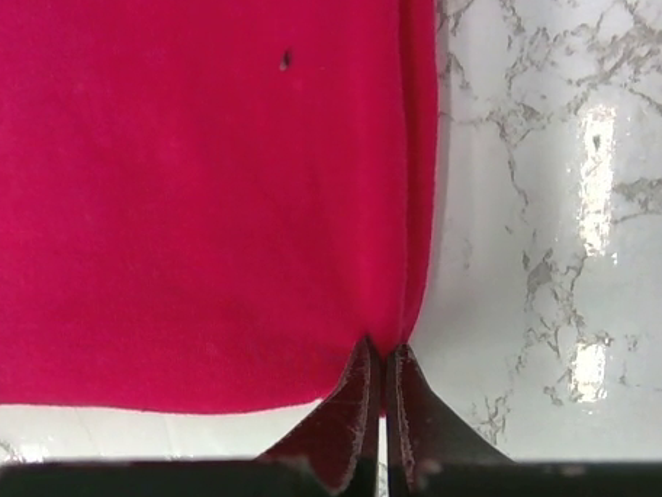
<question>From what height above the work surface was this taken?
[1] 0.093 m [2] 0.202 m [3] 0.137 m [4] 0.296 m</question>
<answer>[3] 0.137 m</answer>
